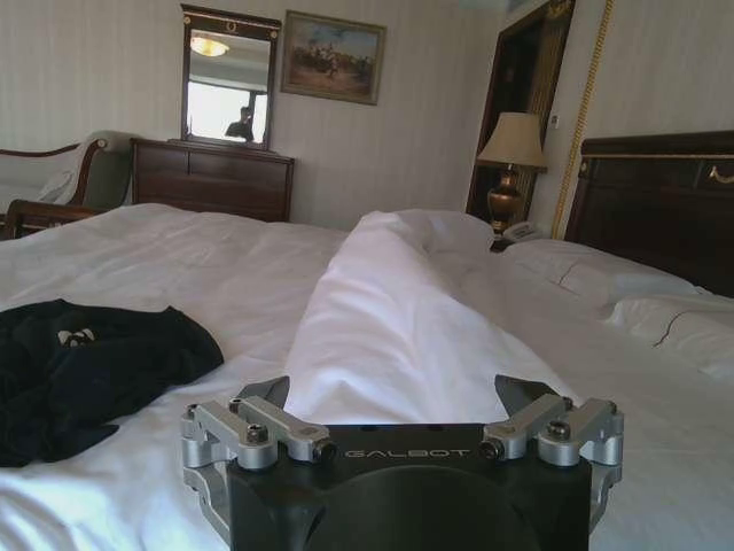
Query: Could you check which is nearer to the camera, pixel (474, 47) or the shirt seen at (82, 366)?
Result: The shirt seen at (82, 366)
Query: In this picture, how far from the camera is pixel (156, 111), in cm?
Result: 355.0 centimeters
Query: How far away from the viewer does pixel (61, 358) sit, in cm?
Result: 52.3 centimeters
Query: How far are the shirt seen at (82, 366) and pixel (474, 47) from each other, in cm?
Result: 395.2 centimeters
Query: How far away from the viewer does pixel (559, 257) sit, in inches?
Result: 70.3 inches
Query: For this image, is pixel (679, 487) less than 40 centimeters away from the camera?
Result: Nope
